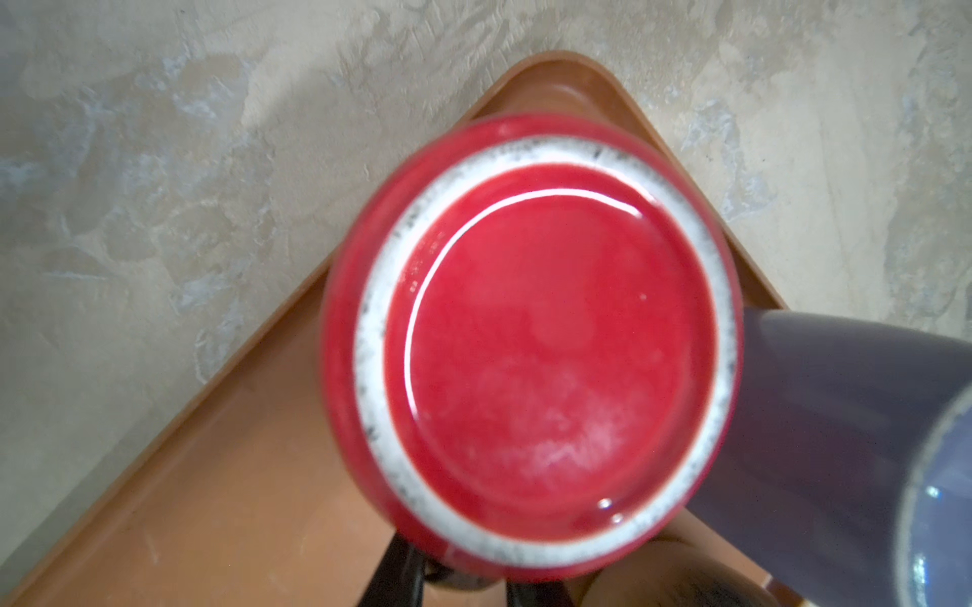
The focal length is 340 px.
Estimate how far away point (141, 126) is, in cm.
12.3
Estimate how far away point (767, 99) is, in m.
0.167
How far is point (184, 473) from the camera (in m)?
0.127
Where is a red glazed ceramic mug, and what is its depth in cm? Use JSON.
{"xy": [568, 304], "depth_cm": 6.0}
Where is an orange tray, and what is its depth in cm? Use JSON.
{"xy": [238, 517], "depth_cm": 13.1}
